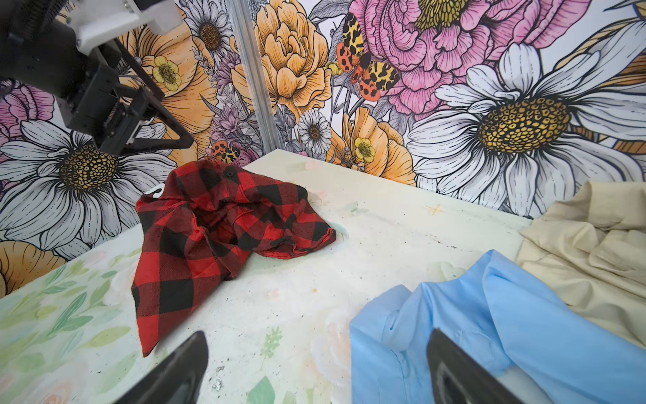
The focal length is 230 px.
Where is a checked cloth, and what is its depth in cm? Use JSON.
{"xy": [223, 212], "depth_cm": 40.1}
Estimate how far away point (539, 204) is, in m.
0.38
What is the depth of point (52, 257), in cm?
47.2
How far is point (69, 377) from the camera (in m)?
0.28
